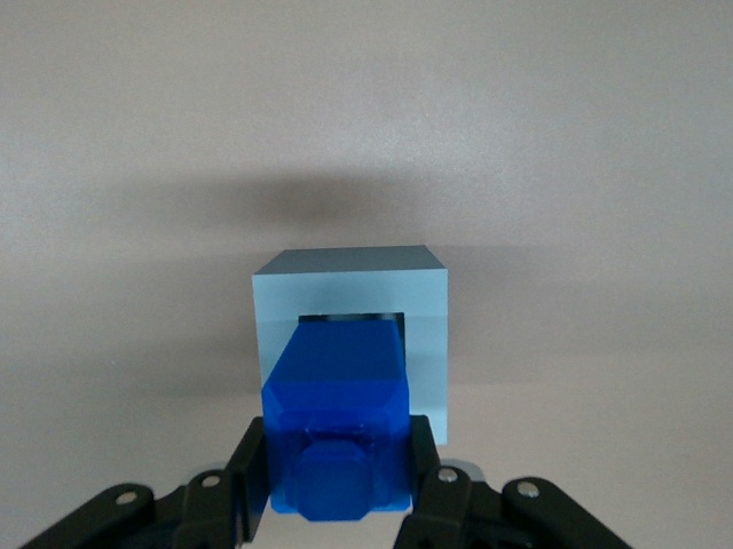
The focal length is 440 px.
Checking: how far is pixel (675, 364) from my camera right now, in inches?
11.6 in, roughly.
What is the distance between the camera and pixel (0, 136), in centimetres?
26.2 cm.
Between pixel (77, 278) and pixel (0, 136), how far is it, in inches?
Somewhere around 3.7 in.
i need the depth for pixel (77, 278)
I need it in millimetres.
I'd say 278 mm.
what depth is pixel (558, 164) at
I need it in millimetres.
I'd say 269 mm.
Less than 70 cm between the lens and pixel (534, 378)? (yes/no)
Yes
